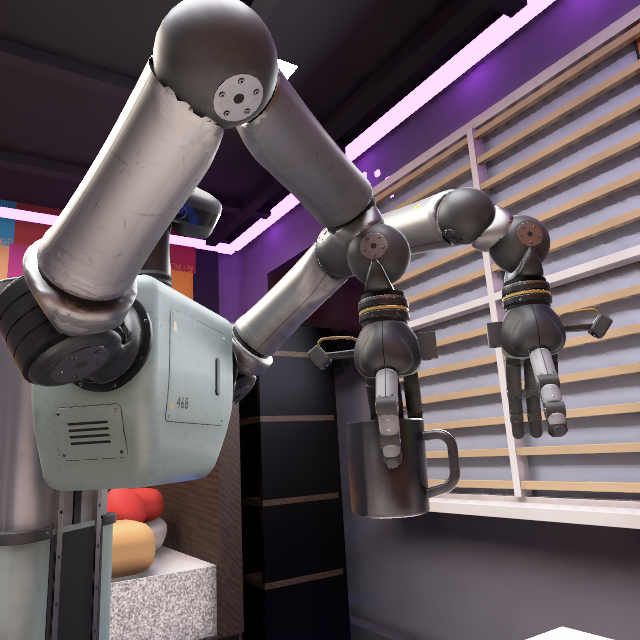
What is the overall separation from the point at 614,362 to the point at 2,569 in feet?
5.605

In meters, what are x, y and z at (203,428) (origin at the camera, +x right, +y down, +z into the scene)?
(-0.178, 0.165, 0.835)

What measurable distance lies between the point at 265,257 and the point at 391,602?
2.445 m

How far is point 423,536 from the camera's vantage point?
2.484 meters

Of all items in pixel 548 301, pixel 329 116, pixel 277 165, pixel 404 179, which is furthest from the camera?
pixel 329 116

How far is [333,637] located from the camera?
253.2 cm

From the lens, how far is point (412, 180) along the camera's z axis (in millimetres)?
2572

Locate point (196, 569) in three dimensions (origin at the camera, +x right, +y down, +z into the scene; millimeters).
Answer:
(-457, 924, 2029)

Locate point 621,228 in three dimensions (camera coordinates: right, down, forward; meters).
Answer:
(0.967, -0.293, 1.757)

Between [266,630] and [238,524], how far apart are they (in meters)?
0.621

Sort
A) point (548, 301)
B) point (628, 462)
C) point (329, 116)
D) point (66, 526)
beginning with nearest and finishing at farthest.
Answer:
point (548, 301)
point (66, 526)
point (628, 462)
point (329, 116)

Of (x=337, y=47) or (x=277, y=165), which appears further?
(x=337, y=47)

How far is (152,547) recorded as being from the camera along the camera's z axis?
6.515 feet

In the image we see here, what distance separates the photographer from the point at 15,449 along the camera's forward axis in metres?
0.754

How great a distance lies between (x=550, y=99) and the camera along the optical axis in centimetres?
202.0

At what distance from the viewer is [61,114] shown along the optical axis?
8.863ft

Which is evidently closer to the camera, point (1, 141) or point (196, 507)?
point (196, 507)

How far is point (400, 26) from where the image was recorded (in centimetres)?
226.2

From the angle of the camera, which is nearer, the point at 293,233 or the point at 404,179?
the point at 404,179

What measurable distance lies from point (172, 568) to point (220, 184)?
229.6cm

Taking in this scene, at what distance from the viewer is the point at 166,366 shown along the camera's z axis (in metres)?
0.726

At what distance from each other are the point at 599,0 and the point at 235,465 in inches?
85.95

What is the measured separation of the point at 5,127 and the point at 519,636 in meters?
3.260
